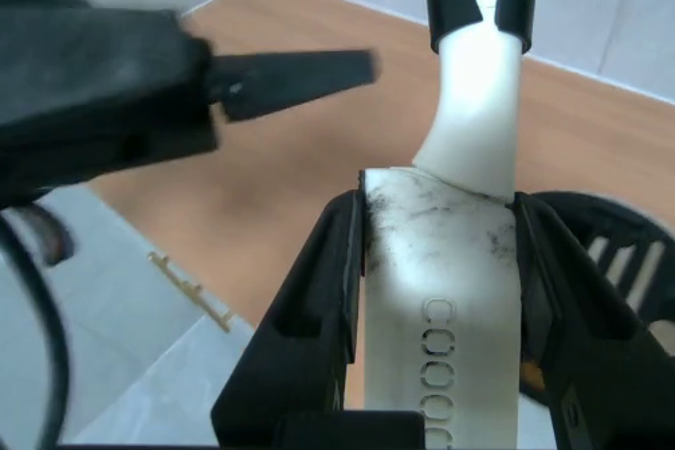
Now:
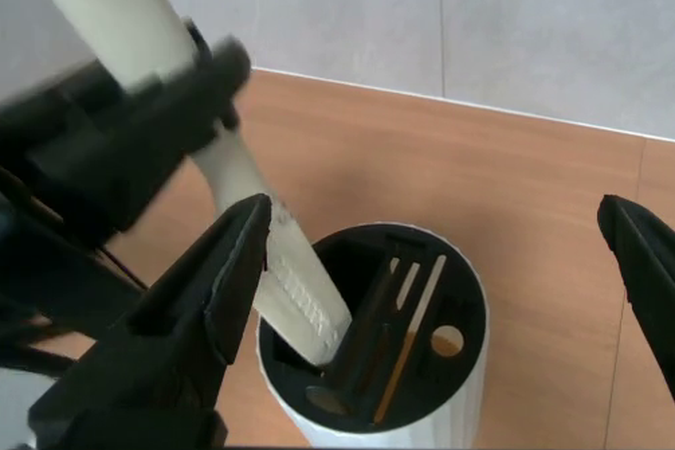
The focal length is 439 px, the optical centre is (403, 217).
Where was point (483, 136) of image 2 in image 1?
[640, 123]
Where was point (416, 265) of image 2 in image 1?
[626, 249]
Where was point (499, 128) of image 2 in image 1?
[661, 117]
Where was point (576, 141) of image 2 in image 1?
out of view
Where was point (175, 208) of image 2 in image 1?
[304, 144]
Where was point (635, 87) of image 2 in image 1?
out of view
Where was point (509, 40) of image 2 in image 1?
out of view
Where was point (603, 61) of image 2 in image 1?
out of view
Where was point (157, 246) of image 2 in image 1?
[286, 178]
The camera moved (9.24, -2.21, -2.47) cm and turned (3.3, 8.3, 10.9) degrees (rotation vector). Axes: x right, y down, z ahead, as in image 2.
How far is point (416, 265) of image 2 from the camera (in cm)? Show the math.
In image 1: (626, 249)
Lens distortion: small
Without the rotation = (626, 249) rotated by (-3.3, -8.3, -10.9) degrees = (556, 237)
Disparity in x = 556 − 416 = 140 px
Pixels from centre = 556 − 403 = 153 px
Depth = (focal length × move right − pixels from centre × move ahead) ÷ disparity = (439 × 9.24 − 153 × (-2.47)) ÷ 140 = (4056.36 − (-377.91)) ÷ 140 = 4434.27 ÷ 140 = 31.7 cm
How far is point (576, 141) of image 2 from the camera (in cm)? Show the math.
In image 1: out of view, so can't triangulate
Depth by eye ≈ 66.2 cm
